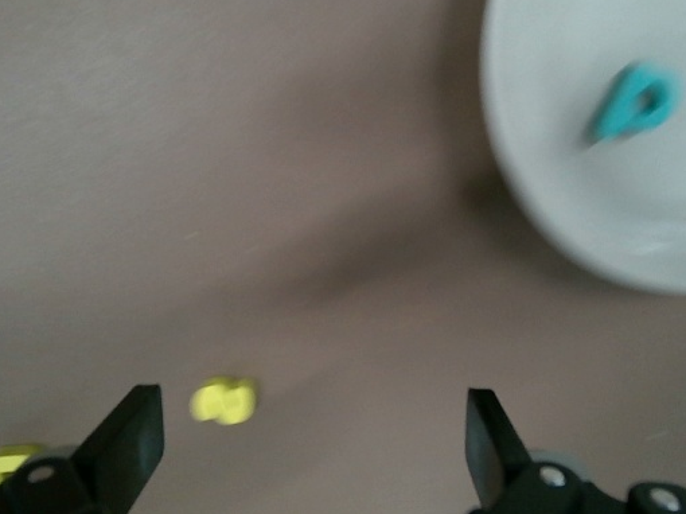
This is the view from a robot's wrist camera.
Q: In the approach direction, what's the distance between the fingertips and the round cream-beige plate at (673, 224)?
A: 6.9 cm
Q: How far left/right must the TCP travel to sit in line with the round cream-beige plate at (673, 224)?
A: right: 15.3 cm
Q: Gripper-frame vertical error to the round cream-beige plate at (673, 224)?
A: up: 4.6 cm
